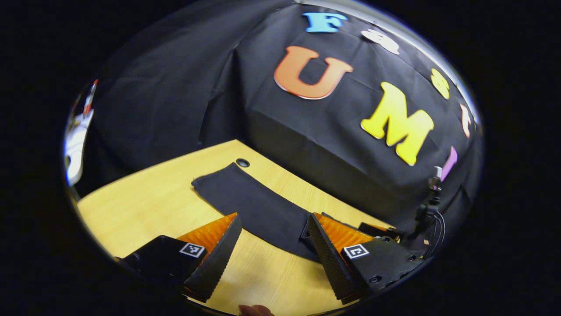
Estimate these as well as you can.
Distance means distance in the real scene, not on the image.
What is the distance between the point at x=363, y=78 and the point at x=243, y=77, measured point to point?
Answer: 20.1 inches
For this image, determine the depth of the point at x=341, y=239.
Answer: 3.3 inches
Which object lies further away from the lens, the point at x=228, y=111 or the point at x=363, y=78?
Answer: the point at x=228, y=111
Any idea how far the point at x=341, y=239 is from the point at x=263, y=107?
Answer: 22.2 inches
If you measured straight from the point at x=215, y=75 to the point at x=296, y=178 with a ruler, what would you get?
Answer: 26.3 inches
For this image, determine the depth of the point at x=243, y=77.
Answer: 20.0 inches
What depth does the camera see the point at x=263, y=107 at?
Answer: 21.1 inches
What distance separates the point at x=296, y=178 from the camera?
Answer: 22.3 inches
